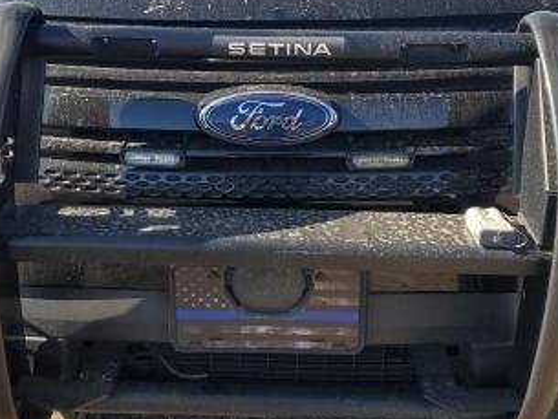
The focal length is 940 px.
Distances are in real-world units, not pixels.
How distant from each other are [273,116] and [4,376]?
711mm

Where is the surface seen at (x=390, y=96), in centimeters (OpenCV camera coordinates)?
(22, -23, 186)

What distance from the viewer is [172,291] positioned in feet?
6.12

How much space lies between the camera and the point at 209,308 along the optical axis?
1.87 m

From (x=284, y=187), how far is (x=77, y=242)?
1.38 ft

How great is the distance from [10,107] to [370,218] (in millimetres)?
708

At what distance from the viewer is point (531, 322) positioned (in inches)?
71.0

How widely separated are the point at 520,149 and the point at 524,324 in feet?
1.10

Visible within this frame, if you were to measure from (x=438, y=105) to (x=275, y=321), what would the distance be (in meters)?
0.54

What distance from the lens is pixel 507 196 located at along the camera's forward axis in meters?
1.85

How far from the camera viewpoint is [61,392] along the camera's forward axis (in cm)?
188

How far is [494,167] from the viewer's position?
1878mm

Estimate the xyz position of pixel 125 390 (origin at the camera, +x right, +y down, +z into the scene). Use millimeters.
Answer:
(-314, 368, 1926)

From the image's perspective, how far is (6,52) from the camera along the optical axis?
168 cm

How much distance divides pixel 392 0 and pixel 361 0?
0.21 ft

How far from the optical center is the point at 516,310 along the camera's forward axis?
1.86 metres

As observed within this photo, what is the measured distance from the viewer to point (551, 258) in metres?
1.71

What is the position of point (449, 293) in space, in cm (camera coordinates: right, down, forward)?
(33, 16, 188)
